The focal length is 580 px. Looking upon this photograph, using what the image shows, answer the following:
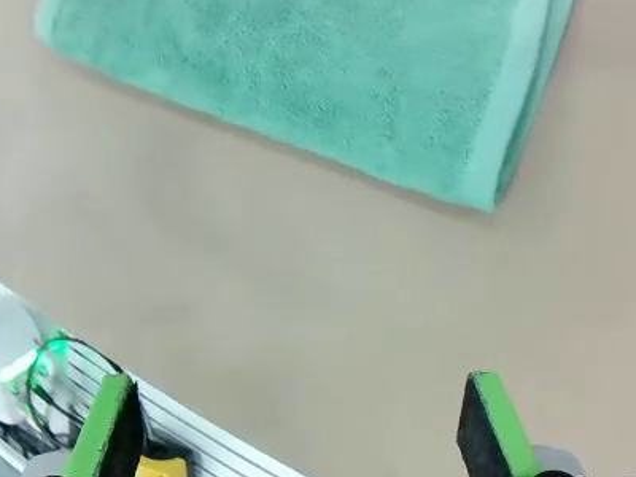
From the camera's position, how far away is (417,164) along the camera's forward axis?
321 mm

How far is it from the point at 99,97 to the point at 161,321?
0.188 m

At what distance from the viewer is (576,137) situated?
28.7 cm

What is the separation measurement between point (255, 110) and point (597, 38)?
20.9 cm

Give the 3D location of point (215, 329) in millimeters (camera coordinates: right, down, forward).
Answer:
(-78, 70, 431)

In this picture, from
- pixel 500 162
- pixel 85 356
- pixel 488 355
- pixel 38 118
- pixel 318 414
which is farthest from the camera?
pixel 85 356

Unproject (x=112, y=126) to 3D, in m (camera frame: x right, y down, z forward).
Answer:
(-0.160, -0.088, 0.422)

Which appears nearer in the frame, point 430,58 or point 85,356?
point 430,58

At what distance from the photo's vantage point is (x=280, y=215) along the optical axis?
0.379 meters

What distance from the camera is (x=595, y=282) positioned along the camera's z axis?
30.3 cm

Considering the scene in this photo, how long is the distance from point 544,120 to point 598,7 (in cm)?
7.0

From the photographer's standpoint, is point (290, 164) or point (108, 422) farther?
point (290, 164)

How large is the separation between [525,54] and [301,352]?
0.247 metres

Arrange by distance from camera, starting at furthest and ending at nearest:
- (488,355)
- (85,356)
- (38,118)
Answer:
(85,356) → (38,118) → (488,355)

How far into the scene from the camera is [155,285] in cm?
44.6

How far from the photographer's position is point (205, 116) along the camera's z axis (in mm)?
383

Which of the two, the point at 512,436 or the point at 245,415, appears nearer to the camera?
the point at 512,436

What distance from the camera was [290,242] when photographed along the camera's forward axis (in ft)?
1.253

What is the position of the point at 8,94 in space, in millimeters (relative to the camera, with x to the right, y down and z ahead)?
(-286, -134, 467)

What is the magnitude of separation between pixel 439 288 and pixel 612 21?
0.611 ft

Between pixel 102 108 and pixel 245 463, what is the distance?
450mm

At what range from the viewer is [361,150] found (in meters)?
0.335

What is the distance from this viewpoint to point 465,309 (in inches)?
13.43
